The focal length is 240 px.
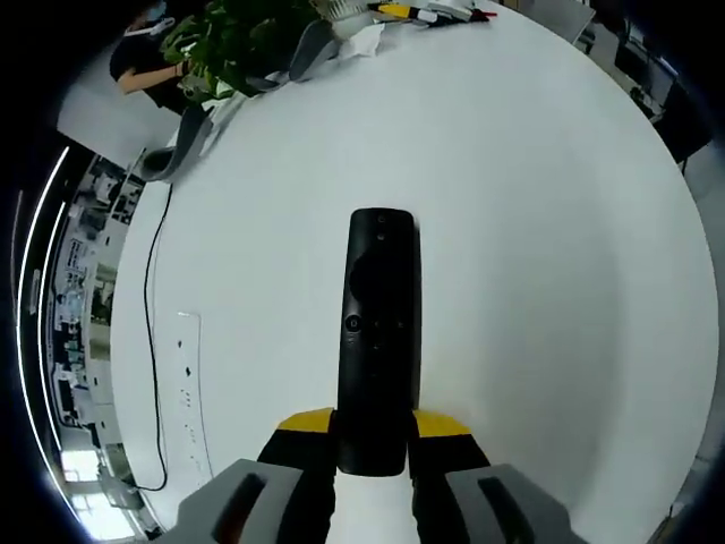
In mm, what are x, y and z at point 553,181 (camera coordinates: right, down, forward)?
(129, -75, 122)

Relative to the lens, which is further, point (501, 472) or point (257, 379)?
point (257, 379)

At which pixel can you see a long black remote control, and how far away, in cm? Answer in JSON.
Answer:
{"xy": [378, 334], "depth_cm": 11.7}

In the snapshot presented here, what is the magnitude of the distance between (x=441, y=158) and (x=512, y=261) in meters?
0.089

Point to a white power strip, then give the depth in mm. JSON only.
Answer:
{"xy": [187, 385], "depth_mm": 187}

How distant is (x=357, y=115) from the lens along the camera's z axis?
0.184 metres

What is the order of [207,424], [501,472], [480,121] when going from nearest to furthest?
[501,472] < [480,121] < [207,424]

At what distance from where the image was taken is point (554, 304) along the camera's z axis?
11.2 centimetres

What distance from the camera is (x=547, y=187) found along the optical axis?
0.123m

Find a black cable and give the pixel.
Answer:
(147,306)

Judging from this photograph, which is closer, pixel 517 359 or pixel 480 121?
pixel 517 359

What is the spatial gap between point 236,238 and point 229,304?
62mm

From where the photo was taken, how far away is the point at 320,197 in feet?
0.566

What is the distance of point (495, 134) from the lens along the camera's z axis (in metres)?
0.142

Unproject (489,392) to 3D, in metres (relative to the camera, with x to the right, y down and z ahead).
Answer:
(0.067, 0.060, 0.115)

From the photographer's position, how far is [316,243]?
0.165m

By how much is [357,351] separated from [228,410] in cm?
15.4

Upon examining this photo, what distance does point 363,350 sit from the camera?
0.376ft

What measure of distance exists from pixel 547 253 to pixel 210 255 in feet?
0.950

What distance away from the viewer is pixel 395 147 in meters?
0.163
